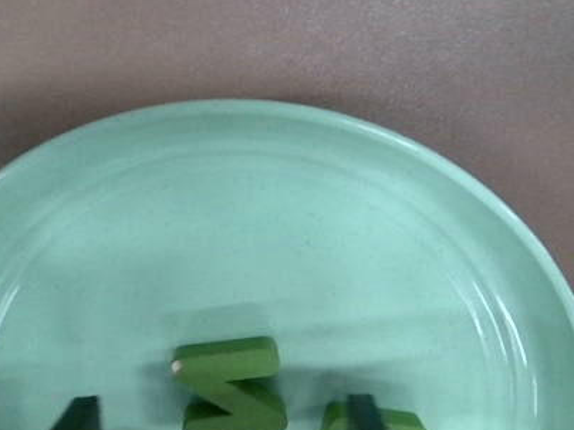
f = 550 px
Estimate the camera's range to the point at column 124, row 297. Measure in millimetres. Digits only. -> 158
Say the depth of the pale green plate at column 229, row 199. Measure in millimetres. Digits only. -> 151
Next: depth of the point at column 323, row 186 minus depth of the point at column 414, row 158. Measure in millimetres. Digits only. -> 20
